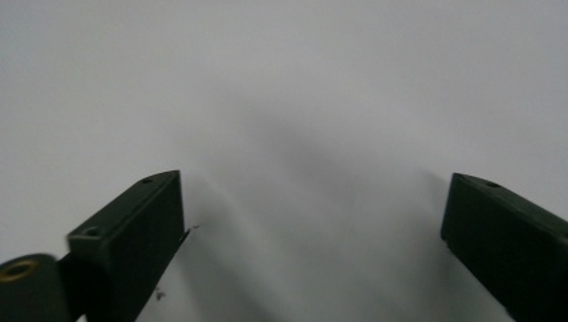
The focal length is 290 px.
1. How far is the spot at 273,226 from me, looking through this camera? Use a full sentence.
The spot at 273,226 lies at roughly 10.5 centimeters from the camera.
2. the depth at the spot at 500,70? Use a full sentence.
Measured from the camera, the spot at 500,70 is 13.3 centimeters away.
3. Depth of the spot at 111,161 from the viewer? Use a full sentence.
The range from the camera to the spot at 111,161 is 11.8 centimeters.
